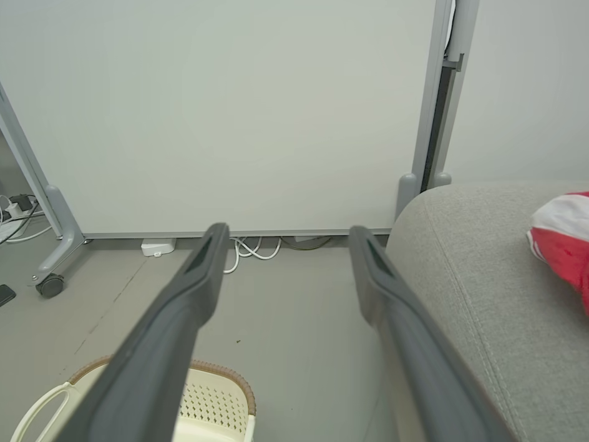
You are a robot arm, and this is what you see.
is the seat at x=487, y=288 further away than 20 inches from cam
no
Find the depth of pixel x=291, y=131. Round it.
69 centimeters or so.
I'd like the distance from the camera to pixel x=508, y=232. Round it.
Close to 34 centimeters.
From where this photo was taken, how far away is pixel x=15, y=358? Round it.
It's 64 centimeters away.
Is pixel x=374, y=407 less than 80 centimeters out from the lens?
yes
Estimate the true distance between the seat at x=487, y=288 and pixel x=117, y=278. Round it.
I get 87 centimeters.
